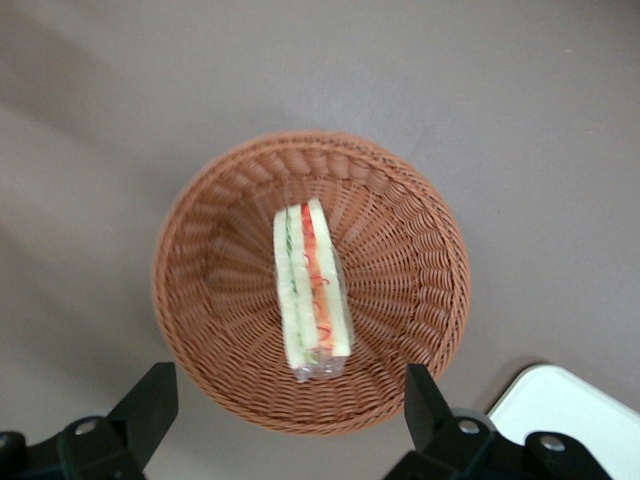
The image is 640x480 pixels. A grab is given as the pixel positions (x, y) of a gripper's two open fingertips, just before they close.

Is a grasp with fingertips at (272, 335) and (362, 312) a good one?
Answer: Yes

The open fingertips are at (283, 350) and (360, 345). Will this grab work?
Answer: Yes

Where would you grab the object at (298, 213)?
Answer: [[266, 322], [363, 305]]

